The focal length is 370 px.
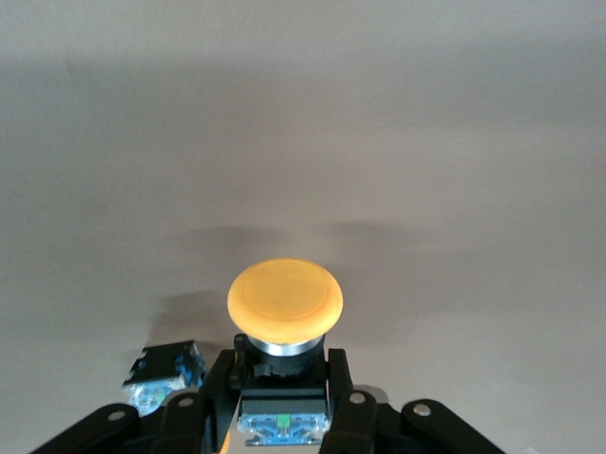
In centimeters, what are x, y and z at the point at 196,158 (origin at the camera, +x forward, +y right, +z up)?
(16.4, -4.9, 3.3)

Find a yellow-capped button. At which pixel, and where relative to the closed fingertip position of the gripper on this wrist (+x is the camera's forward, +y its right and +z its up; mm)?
(284,303), offset (-44, 3, 39)

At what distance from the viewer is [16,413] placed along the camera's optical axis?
0.802 ft

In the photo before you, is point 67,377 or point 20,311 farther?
point 67,377

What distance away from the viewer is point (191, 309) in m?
0.206

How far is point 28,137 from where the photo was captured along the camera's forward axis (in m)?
0.158

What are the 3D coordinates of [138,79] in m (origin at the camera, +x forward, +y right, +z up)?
(0.148, -0.068, 0.062)

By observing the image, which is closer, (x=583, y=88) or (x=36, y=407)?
(x=583, y=88)

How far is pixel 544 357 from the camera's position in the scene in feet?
0.743

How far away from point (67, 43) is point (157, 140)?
47 mm

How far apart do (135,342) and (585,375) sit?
28.4 centimetres

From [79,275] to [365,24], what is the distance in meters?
0.184

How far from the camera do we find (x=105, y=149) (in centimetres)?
16.1

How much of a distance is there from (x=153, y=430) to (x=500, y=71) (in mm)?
181

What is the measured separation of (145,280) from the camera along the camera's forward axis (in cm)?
19.6

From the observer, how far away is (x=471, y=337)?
0.714ft

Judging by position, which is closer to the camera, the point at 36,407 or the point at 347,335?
the point at 347,335

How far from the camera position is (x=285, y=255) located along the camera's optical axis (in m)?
0.189
